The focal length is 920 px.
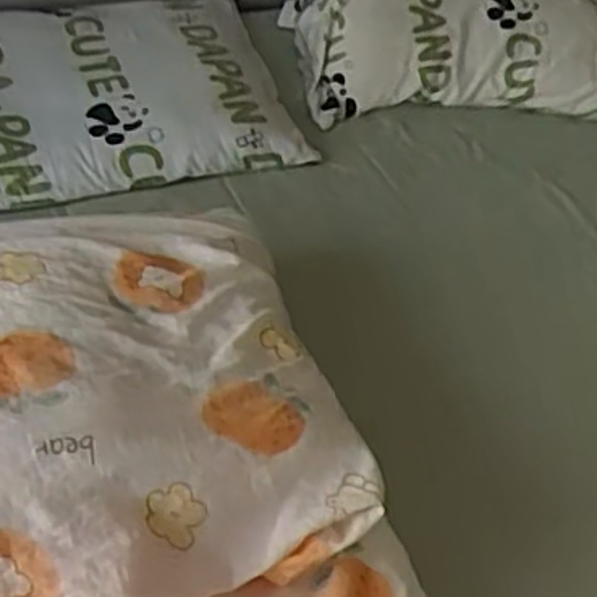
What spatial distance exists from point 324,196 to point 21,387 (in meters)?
0.655

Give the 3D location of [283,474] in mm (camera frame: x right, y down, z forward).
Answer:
(-13, 155, 801)

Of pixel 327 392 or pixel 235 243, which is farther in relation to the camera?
pixel 235 243

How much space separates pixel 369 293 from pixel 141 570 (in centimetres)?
56.7

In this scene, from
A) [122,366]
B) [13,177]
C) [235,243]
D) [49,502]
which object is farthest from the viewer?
[13,177]

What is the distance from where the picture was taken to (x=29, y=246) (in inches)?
36.85

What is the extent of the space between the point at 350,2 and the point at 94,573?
3.605ft

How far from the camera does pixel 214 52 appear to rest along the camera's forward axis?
4.637 feet

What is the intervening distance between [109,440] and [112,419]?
18mm

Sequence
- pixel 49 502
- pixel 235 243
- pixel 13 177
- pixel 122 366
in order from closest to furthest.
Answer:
pixel 49 502 → pixel 122 366 → pixel 235 243 → pixel 13 177

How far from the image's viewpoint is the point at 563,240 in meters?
1.220

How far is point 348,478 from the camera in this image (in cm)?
81.3

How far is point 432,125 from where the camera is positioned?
59.40 inches

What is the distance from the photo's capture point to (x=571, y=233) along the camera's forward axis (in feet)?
4.028

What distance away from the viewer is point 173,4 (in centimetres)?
148.4

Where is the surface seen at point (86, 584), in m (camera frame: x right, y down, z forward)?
(-0.168, 0.227, 0.707)

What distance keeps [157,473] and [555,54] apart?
42.76 inches

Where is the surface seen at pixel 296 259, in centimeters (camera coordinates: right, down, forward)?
(-0.3, -5.2, 124.0)

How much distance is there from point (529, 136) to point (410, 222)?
342 mm

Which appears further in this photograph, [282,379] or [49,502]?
[282,379]

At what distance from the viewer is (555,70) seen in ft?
5.036

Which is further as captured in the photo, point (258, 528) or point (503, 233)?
point (503, 233)

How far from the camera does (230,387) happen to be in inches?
33.12
